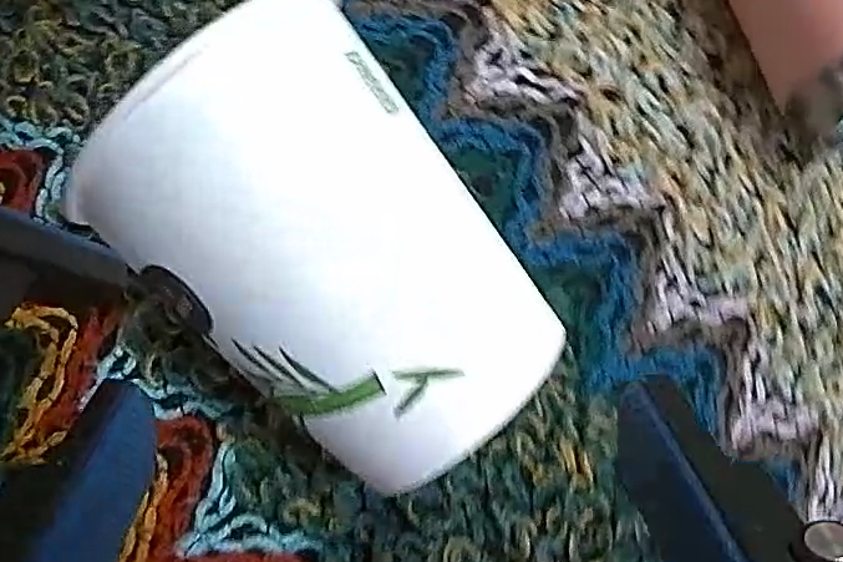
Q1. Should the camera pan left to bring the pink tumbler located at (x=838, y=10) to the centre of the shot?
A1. no

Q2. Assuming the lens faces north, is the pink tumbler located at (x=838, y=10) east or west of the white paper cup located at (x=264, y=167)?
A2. east

